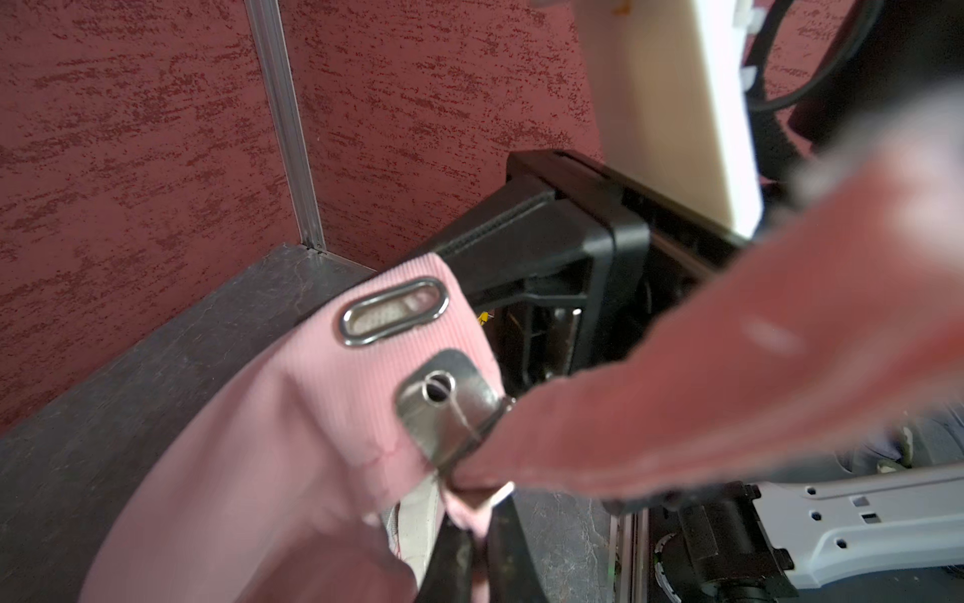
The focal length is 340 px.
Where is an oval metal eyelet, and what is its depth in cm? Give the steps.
Position in the image: (394, 312)
Edges: (339, 329), (446, 292)
Span in the image = √((446 − 339)² + (329 − 292)²) = 113 px
True span ≈ 2.8 cm
Distance = focal length × true span ÷ span in the image = 340 × 2.8 ÷ 113 = 8.4 cm
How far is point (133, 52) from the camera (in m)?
0.402
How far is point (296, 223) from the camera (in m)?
0.731
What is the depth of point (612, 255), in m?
0.086
